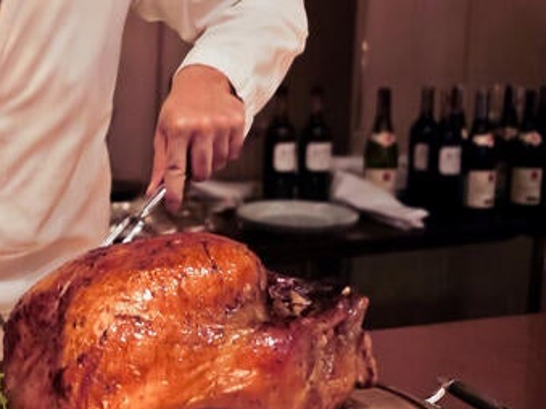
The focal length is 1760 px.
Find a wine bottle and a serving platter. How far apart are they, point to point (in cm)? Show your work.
Wine bottle: at (506, 144), depth: about 436.3 cm
Serving platter: at (297, 216), depth: about 386.6 cm
Gap in the image plane: about 59.7 cm
Depth gap = 436.3 - 386.6 = 49.7 cm
Distance = sqrt(gap in the image plane^2 + depth gap^2) = sqrt(59.7^2 + 49.7^2) = 77.7 cm
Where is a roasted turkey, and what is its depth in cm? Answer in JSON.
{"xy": [176, 361], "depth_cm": 175.3}
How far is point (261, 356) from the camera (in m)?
1.772
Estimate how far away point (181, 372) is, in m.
1.751
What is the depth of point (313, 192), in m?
4.180
